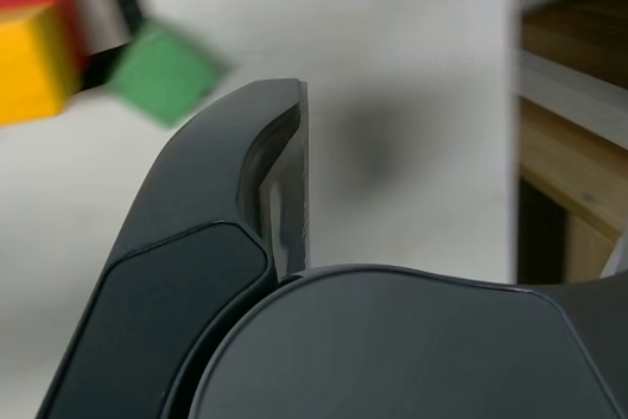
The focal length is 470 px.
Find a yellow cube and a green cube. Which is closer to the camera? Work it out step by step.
Yellow cube: at (2, 68), depth ~ 18.9 cm
Green cube: at (160, 76), depth ~ 24.2 cm
Compare the depths: 18.9 < 24.2
Closer: yellow cube
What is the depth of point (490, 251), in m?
0.42
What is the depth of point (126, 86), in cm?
23.7
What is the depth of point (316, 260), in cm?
37.0
